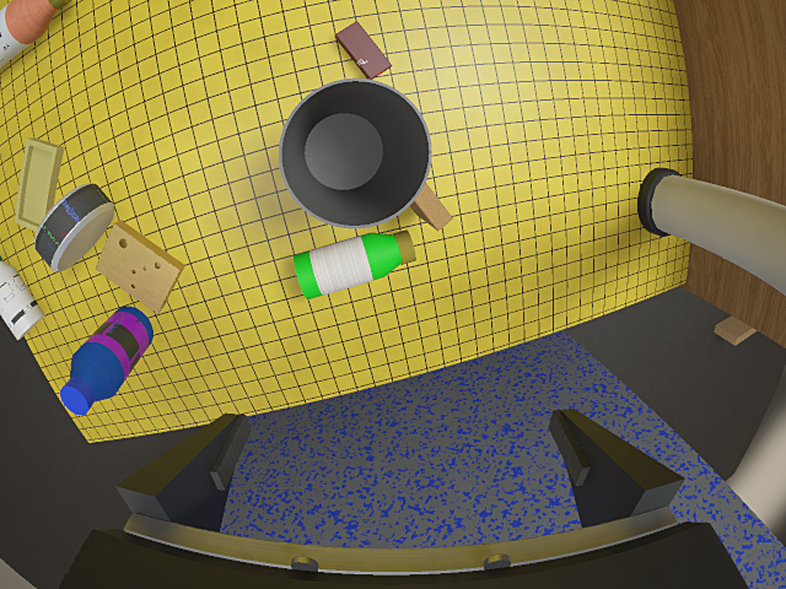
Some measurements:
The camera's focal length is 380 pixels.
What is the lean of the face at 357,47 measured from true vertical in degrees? 89
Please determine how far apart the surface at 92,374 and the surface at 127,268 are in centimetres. 11.3
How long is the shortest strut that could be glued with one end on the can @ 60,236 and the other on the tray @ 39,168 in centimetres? 3.4
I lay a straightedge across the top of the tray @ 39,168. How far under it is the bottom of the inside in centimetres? 0.8
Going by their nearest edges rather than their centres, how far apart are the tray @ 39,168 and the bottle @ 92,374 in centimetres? 12.0
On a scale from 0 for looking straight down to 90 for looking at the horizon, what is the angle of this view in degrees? 25
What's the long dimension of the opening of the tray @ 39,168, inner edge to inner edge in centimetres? 8.1
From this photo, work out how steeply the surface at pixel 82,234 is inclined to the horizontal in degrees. 89
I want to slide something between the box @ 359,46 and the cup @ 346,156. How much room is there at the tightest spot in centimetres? 3.1
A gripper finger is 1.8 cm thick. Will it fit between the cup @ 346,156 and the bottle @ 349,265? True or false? true
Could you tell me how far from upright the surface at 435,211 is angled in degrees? 89
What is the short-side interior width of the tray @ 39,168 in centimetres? 3.7
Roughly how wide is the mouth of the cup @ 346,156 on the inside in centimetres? 8.4
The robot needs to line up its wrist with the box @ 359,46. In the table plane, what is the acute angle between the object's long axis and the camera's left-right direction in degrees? 54
